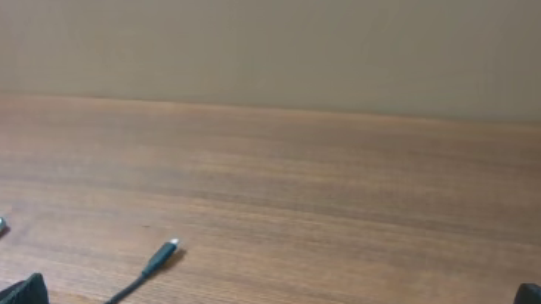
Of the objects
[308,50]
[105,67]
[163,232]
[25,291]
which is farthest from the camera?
[105,67]

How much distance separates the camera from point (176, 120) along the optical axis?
2.132 feet

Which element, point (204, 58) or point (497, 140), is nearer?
point (497, 140)

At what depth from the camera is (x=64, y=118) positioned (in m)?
0.68

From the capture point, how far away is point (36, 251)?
1.376ft

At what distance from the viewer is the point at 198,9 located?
25.01 inches

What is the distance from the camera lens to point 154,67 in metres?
0.70

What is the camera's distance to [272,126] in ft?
2.02

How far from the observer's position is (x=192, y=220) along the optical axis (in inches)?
17.54

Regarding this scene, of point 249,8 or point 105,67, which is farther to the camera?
point 105,67

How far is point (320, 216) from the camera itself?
0.44m

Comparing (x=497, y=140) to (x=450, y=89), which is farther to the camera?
(x=450, y=89)

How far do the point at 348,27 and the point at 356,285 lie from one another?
34.5cm

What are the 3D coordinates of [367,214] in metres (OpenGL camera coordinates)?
(0.087, -0.056, -0.434)

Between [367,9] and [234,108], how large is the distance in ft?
0.74

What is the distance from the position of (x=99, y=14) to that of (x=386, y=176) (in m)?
0.47

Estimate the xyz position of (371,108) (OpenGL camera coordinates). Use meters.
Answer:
(0.134, 0.058, -0.632)

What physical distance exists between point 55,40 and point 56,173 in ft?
0.93

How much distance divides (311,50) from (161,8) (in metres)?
0.21

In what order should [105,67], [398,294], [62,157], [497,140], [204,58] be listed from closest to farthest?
[398,294] < [497,140] < [62,157] < [204,58] < [105,67]

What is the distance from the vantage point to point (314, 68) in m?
0.63

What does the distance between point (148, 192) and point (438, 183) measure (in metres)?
0.29

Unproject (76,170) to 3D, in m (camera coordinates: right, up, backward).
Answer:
(-0.219, -0.020, -0.545)
